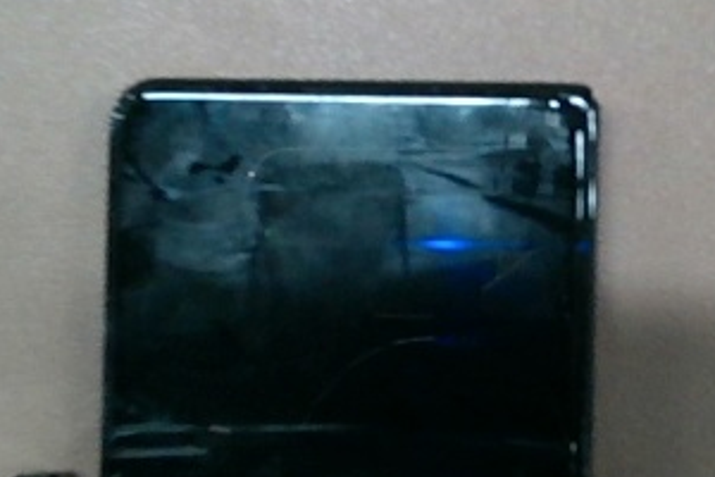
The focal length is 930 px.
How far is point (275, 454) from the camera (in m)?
0.14
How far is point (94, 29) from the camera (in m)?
0.15
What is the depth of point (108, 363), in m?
0.14
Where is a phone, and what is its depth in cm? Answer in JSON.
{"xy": [349, 380], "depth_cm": 13.4}
